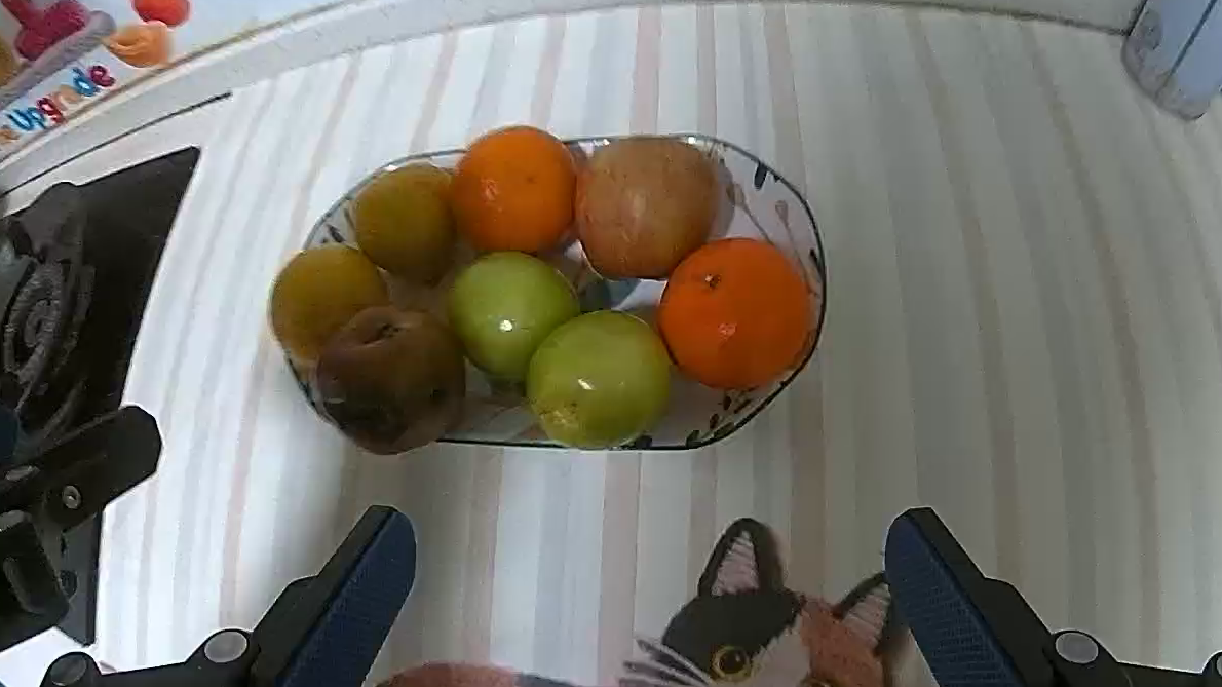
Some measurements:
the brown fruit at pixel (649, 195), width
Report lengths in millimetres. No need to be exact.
59 mm.
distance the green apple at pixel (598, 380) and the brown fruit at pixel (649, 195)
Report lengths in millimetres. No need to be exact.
79 mm.
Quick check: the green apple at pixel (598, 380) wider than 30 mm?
Yes.
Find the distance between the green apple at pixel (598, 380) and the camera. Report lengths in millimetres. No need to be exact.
232 mm.
